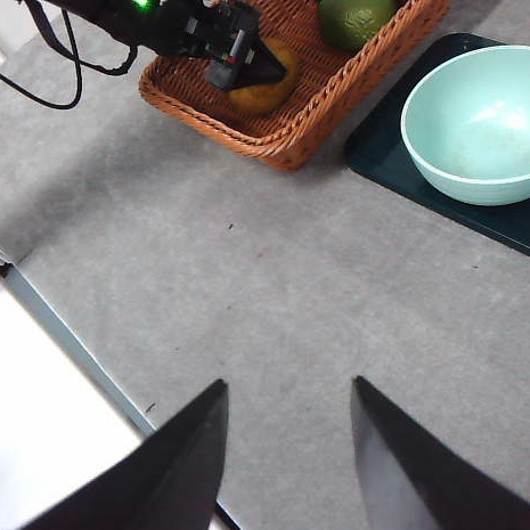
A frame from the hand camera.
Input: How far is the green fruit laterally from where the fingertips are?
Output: 5.3 centimetres right
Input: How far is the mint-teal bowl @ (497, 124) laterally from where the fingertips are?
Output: 15.6 centimetres right
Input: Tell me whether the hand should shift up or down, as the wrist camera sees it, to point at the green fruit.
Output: Up
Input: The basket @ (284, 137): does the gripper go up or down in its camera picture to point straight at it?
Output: Up
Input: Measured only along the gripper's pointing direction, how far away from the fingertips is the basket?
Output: 28.5 centimetres
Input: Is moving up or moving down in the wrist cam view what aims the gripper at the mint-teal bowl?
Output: Up
